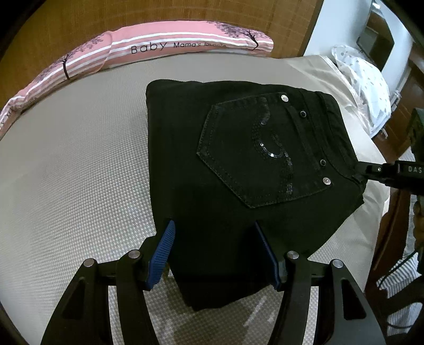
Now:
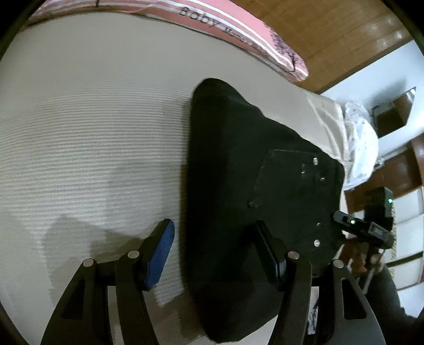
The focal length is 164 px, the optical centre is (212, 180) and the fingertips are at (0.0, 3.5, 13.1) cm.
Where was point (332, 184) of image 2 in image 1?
[321, 114]
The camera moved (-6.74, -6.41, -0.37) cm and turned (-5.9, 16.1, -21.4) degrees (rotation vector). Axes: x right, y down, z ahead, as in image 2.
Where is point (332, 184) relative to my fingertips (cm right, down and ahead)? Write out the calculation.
Same point in image 1: (321, 114)
Lens distortion: too large to triangulate
Estimated depth: about 20.1 cm
Right of the camera: about 18.4 cm
Down from the camera: about 0.6 cm
From the fingertips = (right, down, depth) - fingertips = (18.4, 0.6, 20.1) - (0.0, 3.5, 13.1) = (18.4, -2.9, 7.0) cm
Between the fingers? no
